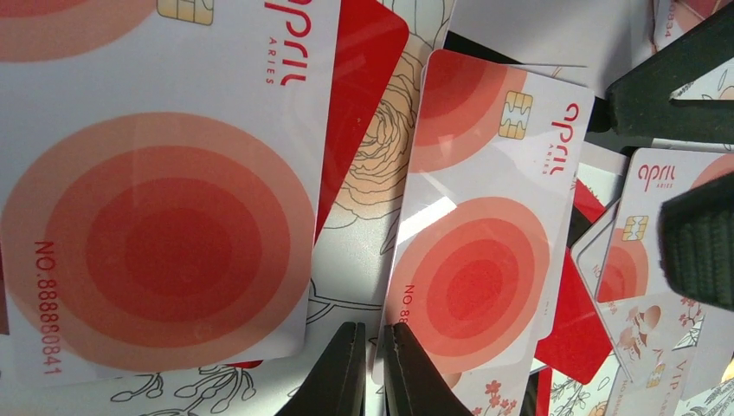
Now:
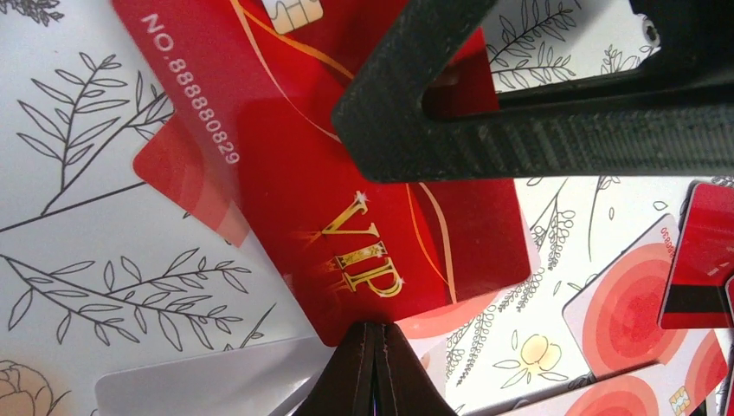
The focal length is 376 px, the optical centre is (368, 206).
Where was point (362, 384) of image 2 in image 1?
on the gripper
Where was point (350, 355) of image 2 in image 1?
on the gripper
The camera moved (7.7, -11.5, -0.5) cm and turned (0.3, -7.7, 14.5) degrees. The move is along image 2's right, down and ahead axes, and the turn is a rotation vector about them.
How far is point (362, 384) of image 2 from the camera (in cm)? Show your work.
Match in image 1: it moves with the camera, so can't triangulate
Estimated depth ≈ 6.7 cm
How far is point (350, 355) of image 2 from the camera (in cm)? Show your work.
Match in image 1: it moves with the camera, so can't triangulate
Estimated depth ≈ 7.2 cm
